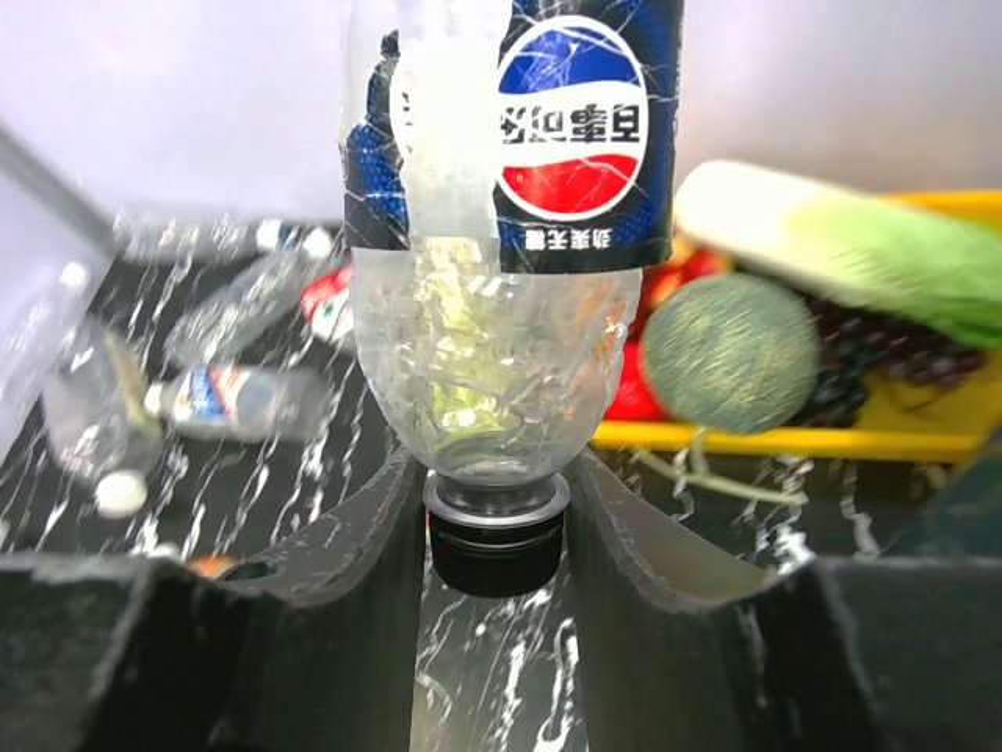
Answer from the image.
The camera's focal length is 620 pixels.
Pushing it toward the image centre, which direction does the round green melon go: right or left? left
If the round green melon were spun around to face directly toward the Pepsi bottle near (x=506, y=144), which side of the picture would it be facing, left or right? left
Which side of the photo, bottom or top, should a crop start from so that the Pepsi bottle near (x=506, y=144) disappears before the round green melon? top
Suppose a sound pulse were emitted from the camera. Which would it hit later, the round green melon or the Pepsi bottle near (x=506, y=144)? the round green melon
